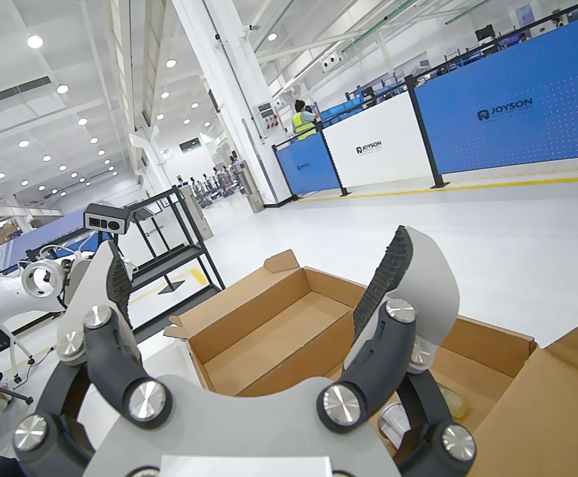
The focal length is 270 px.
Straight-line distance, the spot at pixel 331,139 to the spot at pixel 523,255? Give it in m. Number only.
2.79
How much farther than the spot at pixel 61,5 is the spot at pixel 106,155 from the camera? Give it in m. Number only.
2.97
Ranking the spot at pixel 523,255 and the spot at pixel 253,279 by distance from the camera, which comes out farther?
spot at pixel 523,255
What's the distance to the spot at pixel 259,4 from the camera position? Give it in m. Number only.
4.51
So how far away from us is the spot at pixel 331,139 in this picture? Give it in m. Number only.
3.81
